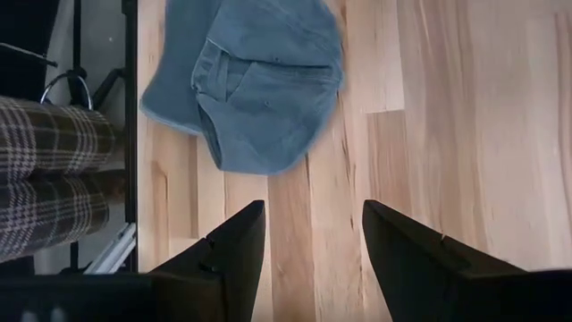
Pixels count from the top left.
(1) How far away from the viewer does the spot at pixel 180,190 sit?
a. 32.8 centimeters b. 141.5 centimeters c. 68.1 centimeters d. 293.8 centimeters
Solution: a
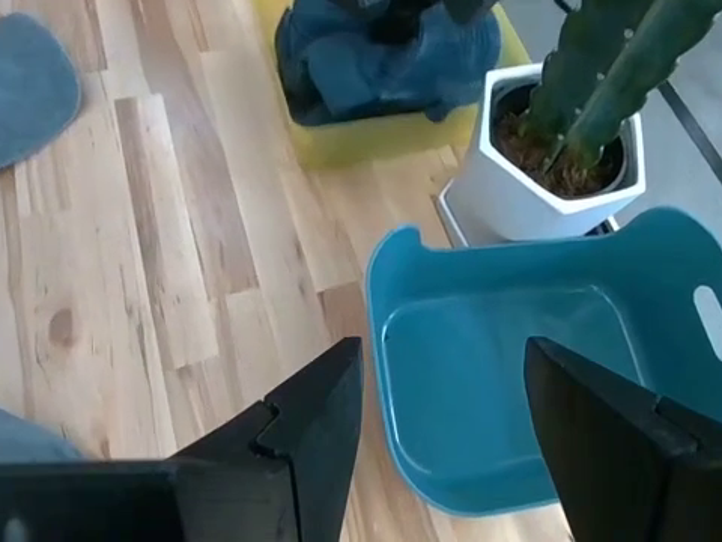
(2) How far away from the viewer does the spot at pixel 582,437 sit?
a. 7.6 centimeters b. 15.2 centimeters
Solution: a
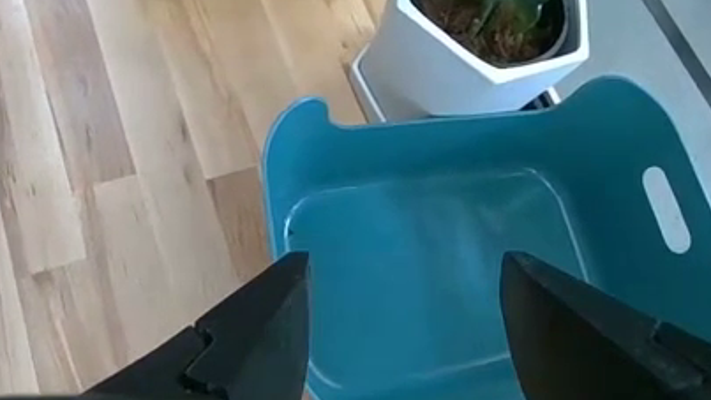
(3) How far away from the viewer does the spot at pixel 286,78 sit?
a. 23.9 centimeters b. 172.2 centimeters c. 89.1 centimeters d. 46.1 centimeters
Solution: d
